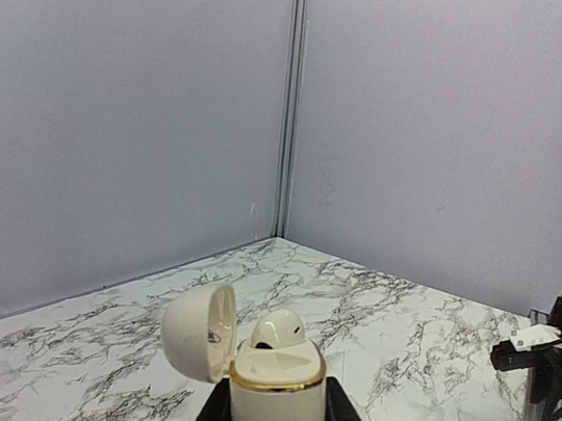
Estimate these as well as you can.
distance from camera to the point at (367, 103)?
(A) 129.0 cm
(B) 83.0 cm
B
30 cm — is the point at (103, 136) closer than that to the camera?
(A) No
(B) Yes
A
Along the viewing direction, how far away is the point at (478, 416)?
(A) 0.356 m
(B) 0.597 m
A
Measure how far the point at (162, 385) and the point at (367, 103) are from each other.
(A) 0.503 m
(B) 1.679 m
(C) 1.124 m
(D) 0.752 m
D
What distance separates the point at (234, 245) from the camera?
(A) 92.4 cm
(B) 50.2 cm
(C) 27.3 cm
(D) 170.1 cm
A
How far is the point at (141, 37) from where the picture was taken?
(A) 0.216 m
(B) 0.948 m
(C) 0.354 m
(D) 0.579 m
D
